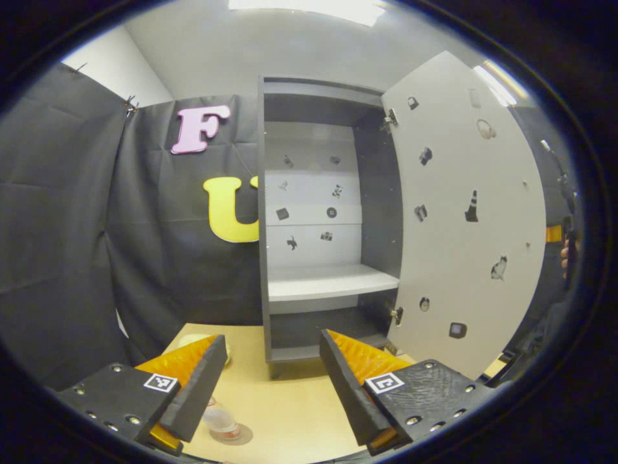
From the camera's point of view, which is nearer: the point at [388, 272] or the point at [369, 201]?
point at [388, 272]
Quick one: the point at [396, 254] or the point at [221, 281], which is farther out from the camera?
point at [221, 281]
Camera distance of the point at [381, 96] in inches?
19.1
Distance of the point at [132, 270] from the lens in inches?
25.9
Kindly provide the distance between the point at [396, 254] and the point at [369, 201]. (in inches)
9.9
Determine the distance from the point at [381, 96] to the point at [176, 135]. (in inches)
38.1
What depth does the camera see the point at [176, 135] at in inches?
31.2
